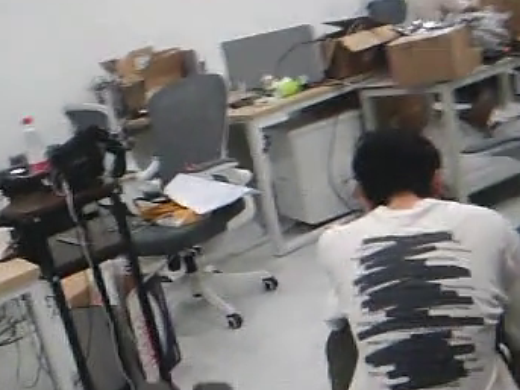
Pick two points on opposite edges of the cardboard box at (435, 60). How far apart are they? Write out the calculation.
Actual size ≈ 21.9 cm
Opposite edges: (430, 32), (439, 81)
Apparent size = √((439 − 430)² + (81 − 32)²) = 50 px
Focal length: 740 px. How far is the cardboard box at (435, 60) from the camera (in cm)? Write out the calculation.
Depth = focal length × actual size ÷ apparent size = 740 × 21.9 ÷ 50 = 324.1 cm
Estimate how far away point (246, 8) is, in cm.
480.6
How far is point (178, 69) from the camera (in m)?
4.573
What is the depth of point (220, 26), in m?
4.776
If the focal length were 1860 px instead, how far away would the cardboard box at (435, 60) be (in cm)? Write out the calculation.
Depth = focal length × actual size ÷ apparent size = 1860 × 21.9 ÷ 50 = 814.7 cm
